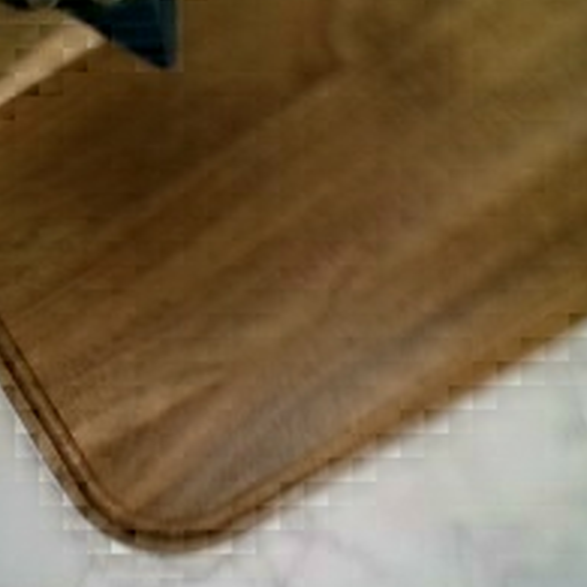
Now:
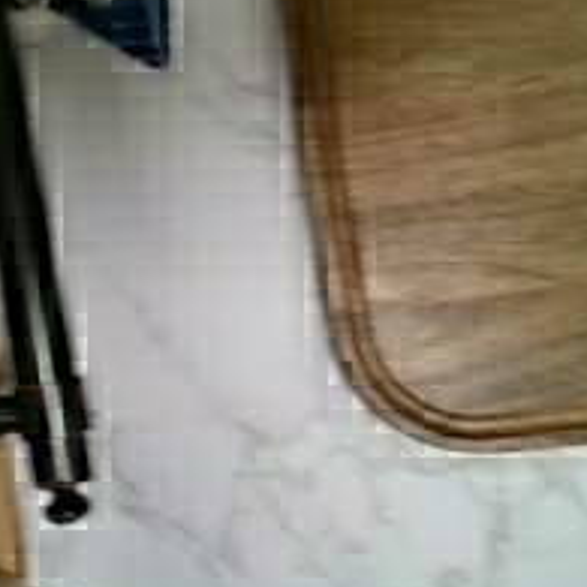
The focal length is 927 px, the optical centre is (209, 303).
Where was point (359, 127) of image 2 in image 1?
[16, 308]
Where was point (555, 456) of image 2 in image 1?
[300, 513]
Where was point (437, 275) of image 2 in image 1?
[129, 403]
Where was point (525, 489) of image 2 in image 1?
[289, 556]
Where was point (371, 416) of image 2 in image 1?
[130, 550]
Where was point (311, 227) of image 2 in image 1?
[15, 405]
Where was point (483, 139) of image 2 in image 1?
[119, 276]
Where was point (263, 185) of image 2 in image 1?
out of view
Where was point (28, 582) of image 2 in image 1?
out of view
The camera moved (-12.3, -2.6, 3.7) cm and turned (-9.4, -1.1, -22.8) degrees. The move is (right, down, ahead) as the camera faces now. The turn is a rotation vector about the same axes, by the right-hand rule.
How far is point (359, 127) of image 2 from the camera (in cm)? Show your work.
Match in image 1: (16, 308)
Lens distortion: small
Without the rotation = (16, 308) rotated by (9.4, 1.1, 22.8) degrees = (74, 86)
Disparity in x = 74 - 359 = -285 px
Pixels from centre = 74 - 209 = -135 px
Depth = (focal length · move right - pixels from centre · move ahead) / disparity = (927 · (-12.3) - (-135) · 3.7) / (-285) = (-11402.1 - (-499.5)) / (-285) = -10902.6 / (-285) = 38.3 cm
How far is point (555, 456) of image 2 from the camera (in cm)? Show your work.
Match in image 1: (300, 513)
Lens distortion: small
Without the rotation = (300, 513) rotated by (9.4, 1.1, 22.8) degrees = (258, 383)
Disparity in x = 258 - 555 = -297 px
Pixels from centre = 258 - 209 = 49 px
Depth = (focal length · move right - pixels from centre · move ahead) / disparity = (927 · (-12.3) - 49 · 3.7) / (-297) = (-11402.1 - 181.3) / (-297) = -11583.4 / (-297) = 39.0 cm
